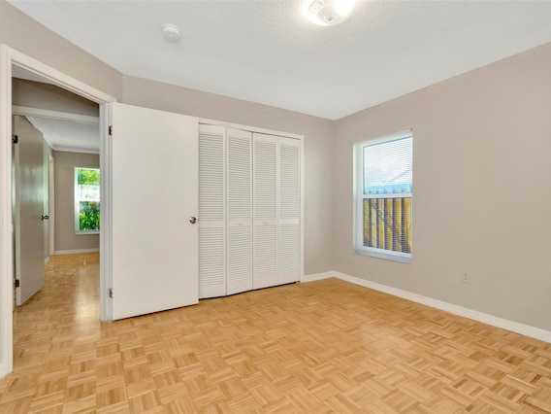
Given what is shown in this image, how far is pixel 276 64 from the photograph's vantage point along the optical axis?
267 centimetres

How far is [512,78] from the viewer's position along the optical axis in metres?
2.49

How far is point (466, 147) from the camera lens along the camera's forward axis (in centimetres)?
282

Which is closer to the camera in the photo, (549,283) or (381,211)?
(549,283)

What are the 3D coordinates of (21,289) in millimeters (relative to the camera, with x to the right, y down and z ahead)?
(-2872, 929, 3127)

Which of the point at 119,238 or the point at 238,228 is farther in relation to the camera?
the point at 238,228

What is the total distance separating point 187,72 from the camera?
2.85 metres

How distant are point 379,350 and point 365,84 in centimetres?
268

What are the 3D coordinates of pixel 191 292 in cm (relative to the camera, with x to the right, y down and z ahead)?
(-94, 95, 308)

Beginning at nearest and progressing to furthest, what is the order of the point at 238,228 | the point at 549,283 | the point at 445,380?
the point at 445,380, the point at 549,283, the point at 238,228

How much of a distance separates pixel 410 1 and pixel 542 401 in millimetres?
2587

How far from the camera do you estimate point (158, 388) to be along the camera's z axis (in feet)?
5.58

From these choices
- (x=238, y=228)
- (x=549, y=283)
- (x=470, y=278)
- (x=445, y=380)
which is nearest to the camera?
(x=445, y=380)

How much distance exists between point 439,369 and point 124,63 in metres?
3.71

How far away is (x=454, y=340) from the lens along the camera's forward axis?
2298mm

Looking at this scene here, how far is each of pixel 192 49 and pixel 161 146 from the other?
1.00 meters

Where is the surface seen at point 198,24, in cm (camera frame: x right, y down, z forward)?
(-59, -138, 209)

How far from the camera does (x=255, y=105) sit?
12.2 feet

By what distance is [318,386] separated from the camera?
171cm

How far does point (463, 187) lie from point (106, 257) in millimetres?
3696

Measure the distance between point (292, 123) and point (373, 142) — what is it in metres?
1.20

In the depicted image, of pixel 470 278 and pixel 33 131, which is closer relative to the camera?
pixel 470 278

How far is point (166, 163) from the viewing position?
9.57 feet
